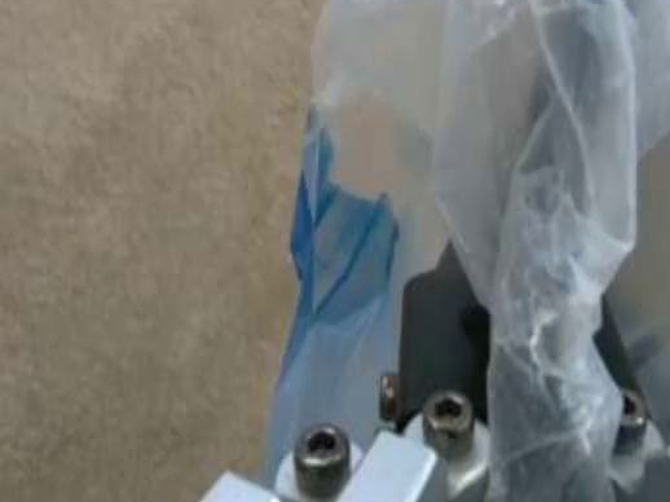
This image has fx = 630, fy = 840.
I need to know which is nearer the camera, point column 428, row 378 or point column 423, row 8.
point column 428, row 378
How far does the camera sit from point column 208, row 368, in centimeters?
42.8
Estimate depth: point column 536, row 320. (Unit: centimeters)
9.8
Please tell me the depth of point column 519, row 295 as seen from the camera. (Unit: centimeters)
10.0
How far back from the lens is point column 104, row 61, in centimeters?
49.6
